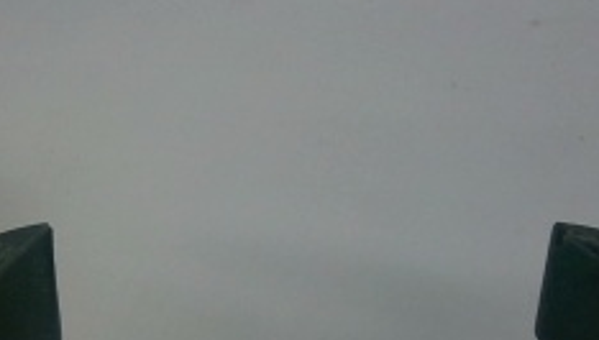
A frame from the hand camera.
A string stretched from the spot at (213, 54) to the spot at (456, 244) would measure 0.154 metres.
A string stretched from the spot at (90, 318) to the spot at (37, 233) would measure 0.116 metres.
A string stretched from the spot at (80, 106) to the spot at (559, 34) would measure 0.219 metres.
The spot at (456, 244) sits 0.190 metres from the camera.
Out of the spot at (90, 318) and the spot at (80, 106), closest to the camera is the spot at (90, 318).
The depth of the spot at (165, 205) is 0.219 metres.
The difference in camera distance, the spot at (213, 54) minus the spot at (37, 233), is 0.194 metres.
